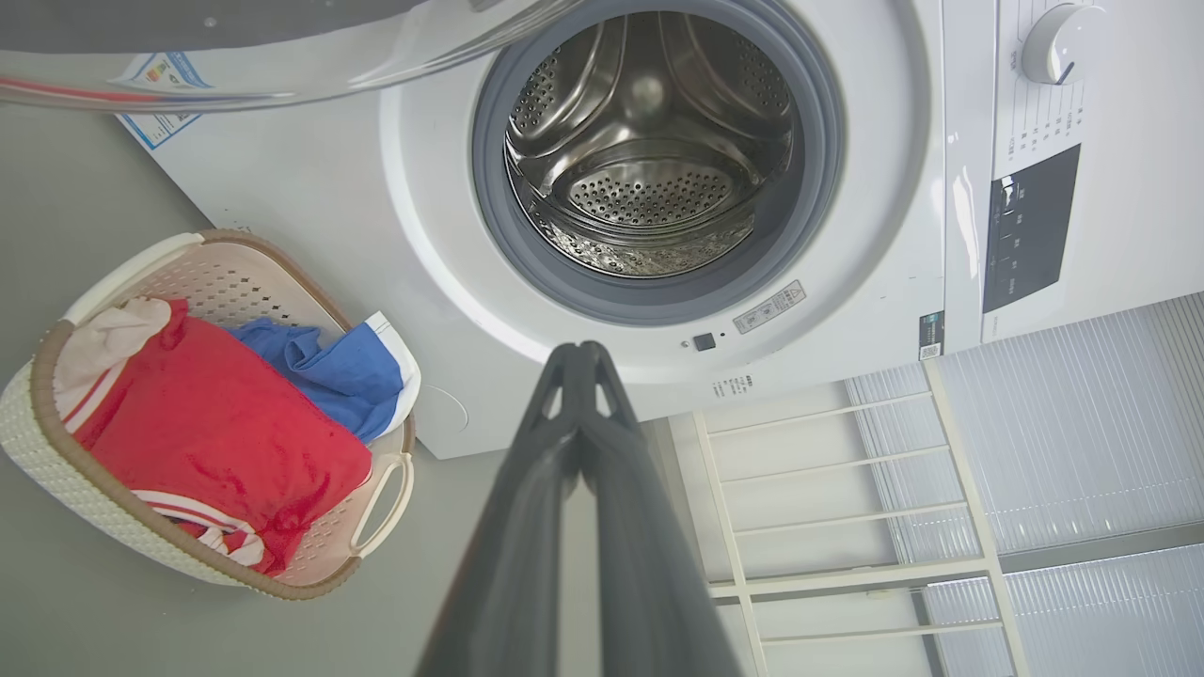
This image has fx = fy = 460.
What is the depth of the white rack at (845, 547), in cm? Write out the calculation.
Real span ≈ 93.1 cm
Edges: (733, 572), (986, 517)
Apparent span = √((986 − 733)² + (572 − 517)²) = 259 px
Depth = focal length × real span ÷ apparent span = 460 × 93.1 ÷ 259 = 165.4 cm
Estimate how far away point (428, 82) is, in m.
0.40
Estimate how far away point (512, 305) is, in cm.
54.1
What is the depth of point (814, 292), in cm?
49.5
